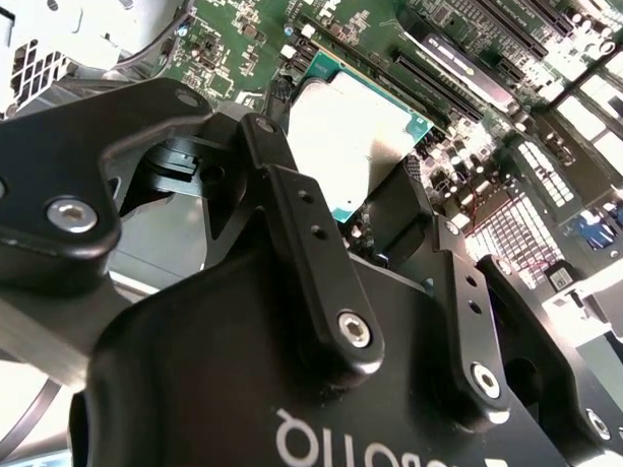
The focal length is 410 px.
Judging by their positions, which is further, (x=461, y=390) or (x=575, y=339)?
(x=575, y=339)

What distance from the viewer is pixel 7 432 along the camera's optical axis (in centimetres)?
37.0

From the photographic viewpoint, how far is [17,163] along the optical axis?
2.55 inches

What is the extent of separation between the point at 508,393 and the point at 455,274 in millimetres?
31

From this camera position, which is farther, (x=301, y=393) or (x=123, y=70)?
(x=123, y=70)

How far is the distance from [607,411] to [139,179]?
0.133 m

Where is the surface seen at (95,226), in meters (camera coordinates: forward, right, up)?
(0.064, -0.035, 0.001)

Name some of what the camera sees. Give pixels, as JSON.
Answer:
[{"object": "cpu", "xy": [355, 138]}]

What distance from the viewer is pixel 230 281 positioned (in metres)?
0.076

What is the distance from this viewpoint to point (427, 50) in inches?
9.35

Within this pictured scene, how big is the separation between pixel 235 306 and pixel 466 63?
234 millimetres

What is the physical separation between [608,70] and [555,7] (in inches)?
2.53

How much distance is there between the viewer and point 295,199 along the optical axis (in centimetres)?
9.1

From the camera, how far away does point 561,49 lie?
0.984 ft

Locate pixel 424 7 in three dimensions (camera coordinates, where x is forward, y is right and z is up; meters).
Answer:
(0.285, 0.081, 0.162)

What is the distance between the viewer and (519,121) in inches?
10.81

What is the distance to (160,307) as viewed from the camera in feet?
0.215
